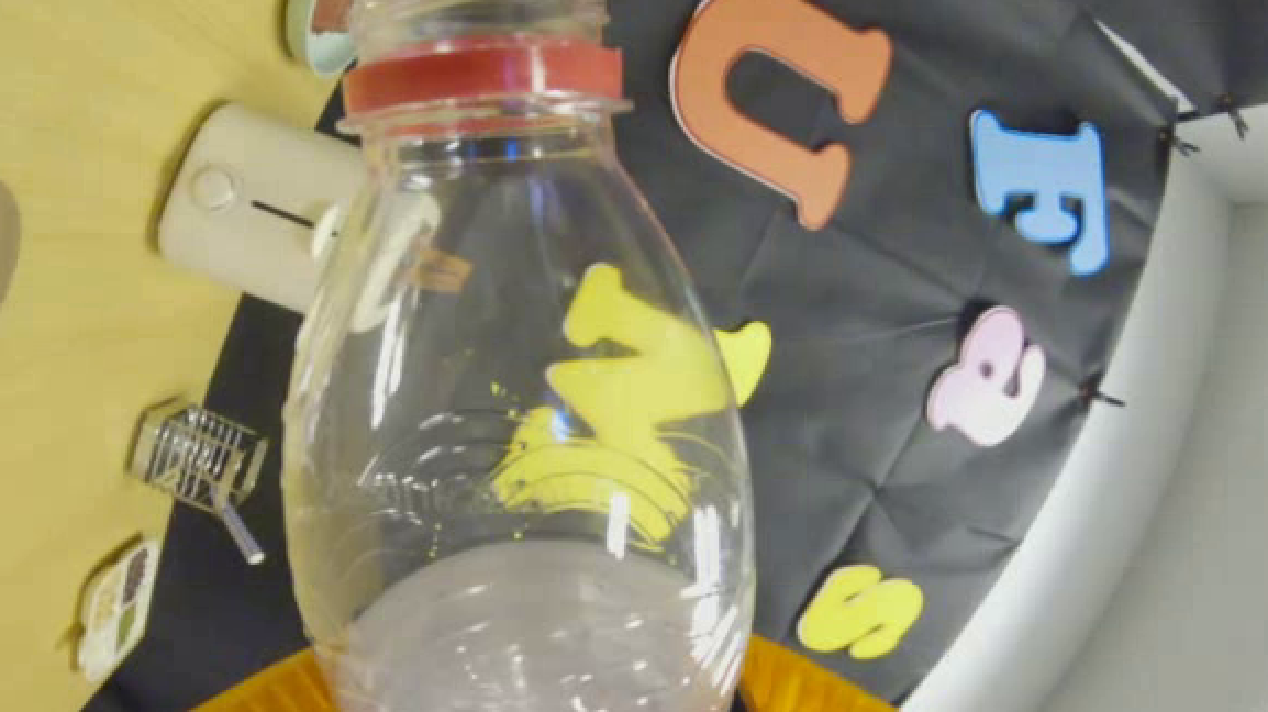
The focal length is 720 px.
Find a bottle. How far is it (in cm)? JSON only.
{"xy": [510, 423], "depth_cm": 8.3}
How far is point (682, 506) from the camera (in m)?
0.087
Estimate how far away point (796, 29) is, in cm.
85.0
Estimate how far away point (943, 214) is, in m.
0.971
